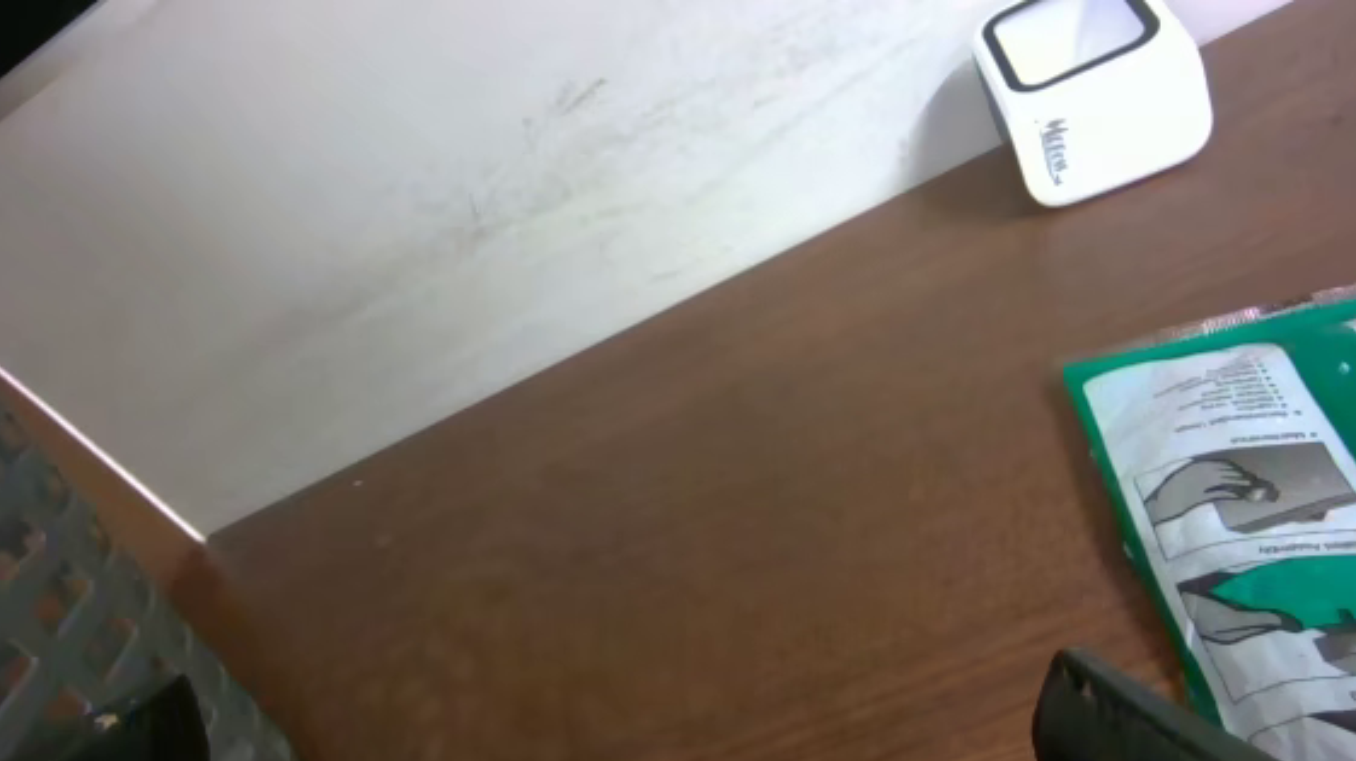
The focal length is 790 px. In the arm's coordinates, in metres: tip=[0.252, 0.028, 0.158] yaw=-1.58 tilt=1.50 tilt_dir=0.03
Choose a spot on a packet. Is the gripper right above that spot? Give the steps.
Packet: pixel (1224, 411)
Spot straight below the gripper: below the picture
Offset right in the picture ~ 0.162 m
Offset up in the picture ~ 0.168 m
Picture right, in the arm's axes = (cos(yaw), sin(yaw)) = (cos(-1.58), sin(-1.58)) = (-0.009, -1.000)
Picture up, in the arm's axes = (-sin(yaw), cos(yaw)) = (1.000, -0.009)
Move = offset right * picture right + offset up * picture up = 0.162 * (-0.009, -1.000) + 0.168 * (1.000, -0.009) = (0.167, -0.164) m
New position = tip + move = (0.252, 0.028) + (0.167, -0.164) = (0.419, -0.136) m
Length of the move = sqrt(0.167**2 + (-0.164)**2) = 0.234 m
Lined up (within 0.02 m)? 0.234 >= 0.02, so no
